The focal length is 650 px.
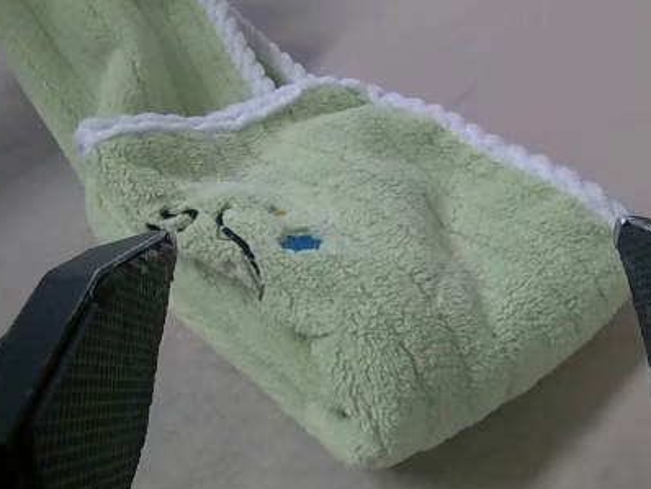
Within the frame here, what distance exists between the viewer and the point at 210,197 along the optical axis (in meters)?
0.173

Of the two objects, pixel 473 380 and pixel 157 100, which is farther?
pixel 157 100

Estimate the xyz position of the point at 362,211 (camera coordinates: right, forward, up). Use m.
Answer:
(0.010, 0.173, 0.009)

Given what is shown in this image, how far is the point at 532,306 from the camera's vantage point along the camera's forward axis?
152 millimetres

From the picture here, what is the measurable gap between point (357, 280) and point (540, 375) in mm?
50

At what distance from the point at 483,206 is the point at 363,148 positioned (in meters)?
0.050

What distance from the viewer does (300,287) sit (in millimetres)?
150

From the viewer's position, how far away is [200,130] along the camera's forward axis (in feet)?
0.713

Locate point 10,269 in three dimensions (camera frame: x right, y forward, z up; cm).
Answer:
(-11.5, 23.7, -0.9)

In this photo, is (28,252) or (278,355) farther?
(28,252)

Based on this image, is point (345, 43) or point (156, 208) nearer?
point (156, 208)

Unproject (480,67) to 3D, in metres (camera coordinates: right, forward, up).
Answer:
(0.064, 0.263, 0.073)

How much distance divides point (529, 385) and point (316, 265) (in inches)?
2.26

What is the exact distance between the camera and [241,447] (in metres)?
0.172

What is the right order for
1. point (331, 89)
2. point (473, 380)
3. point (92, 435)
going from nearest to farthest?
point (92, 435)
point (473, 380)
point (331, 89)

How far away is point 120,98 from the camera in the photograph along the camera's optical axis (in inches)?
9.97

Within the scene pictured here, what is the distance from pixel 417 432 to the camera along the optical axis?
141mm

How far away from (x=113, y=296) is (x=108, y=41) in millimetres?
215

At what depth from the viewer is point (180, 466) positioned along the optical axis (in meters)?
0.172

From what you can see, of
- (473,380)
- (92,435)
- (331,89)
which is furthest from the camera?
(331,89)

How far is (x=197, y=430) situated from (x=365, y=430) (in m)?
0.059

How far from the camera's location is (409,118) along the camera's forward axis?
8.48 inches
